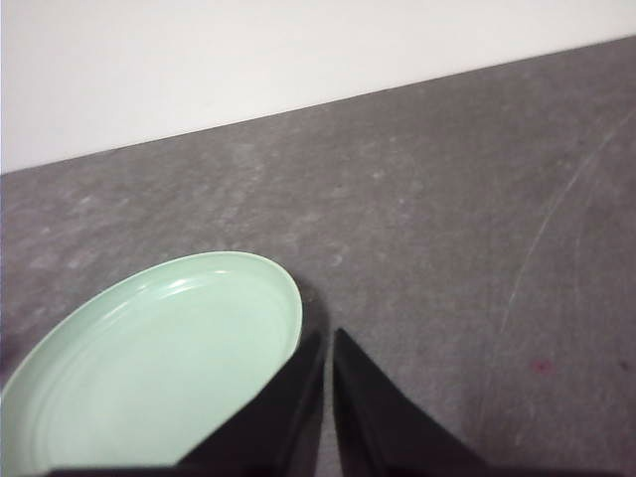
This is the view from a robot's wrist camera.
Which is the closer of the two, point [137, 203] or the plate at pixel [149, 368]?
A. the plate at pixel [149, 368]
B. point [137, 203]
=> A
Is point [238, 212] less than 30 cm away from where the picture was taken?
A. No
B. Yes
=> A
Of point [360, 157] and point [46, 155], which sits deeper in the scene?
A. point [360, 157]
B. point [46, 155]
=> B
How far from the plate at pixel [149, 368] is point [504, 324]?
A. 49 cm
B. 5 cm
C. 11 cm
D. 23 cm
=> D
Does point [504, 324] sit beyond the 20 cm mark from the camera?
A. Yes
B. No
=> A
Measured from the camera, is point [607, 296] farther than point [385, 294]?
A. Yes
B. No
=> B
